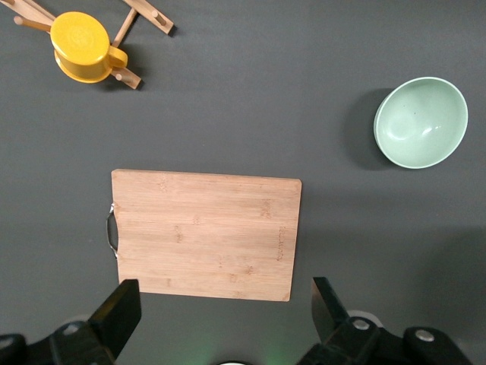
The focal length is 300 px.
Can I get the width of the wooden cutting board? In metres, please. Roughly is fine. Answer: 0.32
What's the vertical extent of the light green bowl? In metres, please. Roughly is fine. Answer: 0.05
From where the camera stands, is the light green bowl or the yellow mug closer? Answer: yellow mug
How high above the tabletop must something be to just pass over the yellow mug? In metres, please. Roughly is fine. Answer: 0.12
